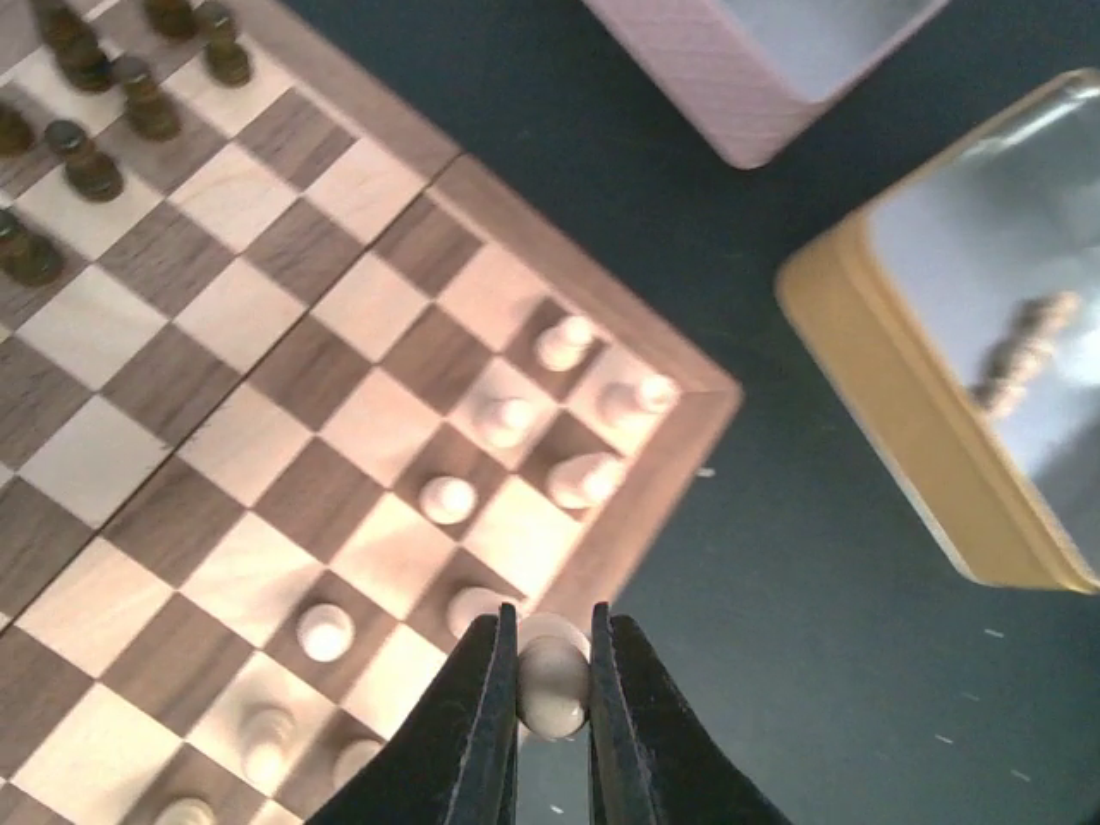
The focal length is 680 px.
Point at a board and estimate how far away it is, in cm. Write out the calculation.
Pixel: (268, 342)
Opposite edges: (370, 78), (370, 738)
Apparent size = 738 - 78 = 660 px
Physical size ≈ 22.8 cm
Depth = focal length × physical size / apparent size = 680 × 22.8 / 660 = 23.5 cm
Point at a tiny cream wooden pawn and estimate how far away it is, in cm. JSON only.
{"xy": [562, 344], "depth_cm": 23.0}
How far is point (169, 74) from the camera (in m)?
0.23
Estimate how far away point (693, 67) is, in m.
0.29
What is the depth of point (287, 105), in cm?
23.7
